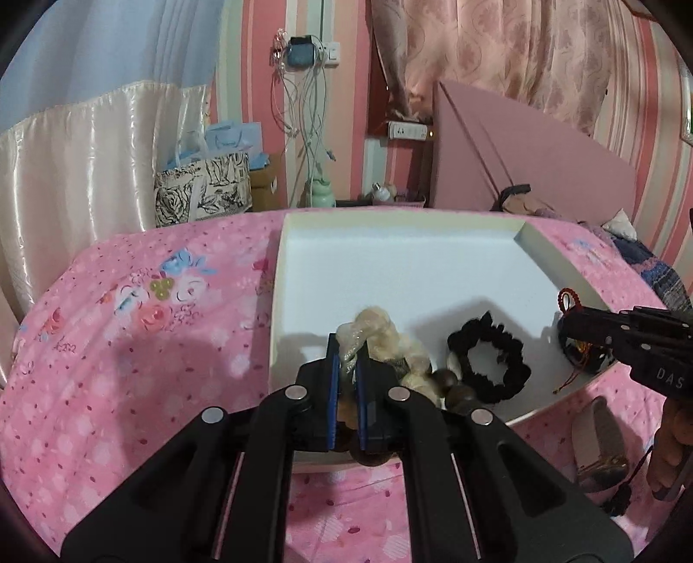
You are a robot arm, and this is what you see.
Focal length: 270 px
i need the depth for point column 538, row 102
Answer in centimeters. 79.1
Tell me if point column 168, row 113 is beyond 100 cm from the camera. No.
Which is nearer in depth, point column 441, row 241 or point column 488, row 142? point column 441, row 241
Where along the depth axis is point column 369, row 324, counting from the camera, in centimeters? 12.7
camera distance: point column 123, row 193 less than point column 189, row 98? Yes.
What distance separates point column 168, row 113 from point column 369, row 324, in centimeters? 70.3
